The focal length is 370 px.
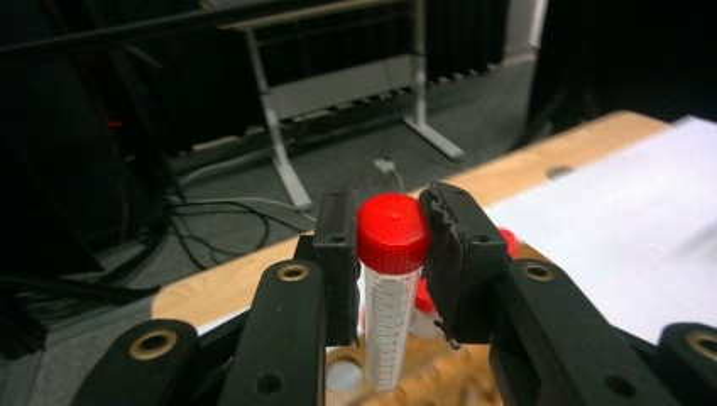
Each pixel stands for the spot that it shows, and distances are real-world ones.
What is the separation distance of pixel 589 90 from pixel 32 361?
6.785 ft

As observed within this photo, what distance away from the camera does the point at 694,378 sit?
0.053m

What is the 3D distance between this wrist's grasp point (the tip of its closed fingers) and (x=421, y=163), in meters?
1.605

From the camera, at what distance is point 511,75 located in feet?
8.015

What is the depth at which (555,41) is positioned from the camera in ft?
4.367

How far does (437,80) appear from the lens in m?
2.363

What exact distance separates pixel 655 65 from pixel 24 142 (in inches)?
75.13

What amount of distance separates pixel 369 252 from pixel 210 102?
207.5 centimetres

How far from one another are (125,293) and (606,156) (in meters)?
1.345

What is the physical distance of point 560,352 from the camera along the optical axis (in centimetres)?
5.1

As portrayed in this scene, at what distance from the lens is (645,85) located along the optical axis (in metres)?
1.180

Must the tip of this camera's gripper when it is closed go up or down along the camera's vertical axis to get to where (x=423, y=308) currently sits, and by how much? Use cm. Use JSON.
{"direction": "down", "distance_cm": 4.9}

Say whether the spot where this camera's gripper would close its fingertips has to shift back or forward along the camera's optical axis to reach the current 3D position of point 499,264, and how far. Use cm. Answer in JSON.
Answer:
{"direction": "back", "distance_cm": 4.0}

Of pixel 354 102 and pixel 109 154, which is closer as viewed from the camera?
pixel 109 154

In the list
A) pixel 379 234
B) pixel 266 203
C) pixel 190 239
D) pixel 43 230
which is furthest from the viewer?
pixel 266 203

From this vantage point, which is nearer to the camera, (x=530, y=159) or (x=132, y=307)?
(x=530, y=159)

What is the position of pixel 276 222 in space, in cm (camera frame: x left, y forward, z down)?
(32.8, 147.0, 7.6)

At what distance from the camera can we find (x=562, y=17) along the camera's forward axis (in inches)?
50.40

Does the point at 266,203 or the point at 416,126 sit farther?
the point at 416,126

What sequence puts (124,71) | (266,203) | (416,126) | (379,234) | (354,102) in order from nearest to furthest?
1. (379,234)
2. (124,71)
3. (266,203)
4. (416,126)
5. (354,102)

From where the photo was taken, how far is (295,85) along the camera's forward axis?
1.620 meters

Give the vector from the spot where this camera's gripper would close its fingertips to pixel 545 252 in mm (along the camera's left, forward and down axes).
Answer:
(-185, 267, 44)

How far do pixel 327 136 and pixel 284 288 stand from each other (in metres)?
1.977

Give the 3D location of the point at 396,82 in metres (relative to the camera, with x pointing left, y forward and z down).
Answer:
(-0.187, 1.809, -0.599)

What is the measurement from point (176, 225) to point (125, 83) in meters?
0.596

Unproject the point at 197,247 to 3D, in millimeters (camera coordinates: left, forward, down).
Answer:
(619, 1405, 170)

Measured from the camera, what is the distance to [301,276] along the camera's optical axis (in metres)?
0.070
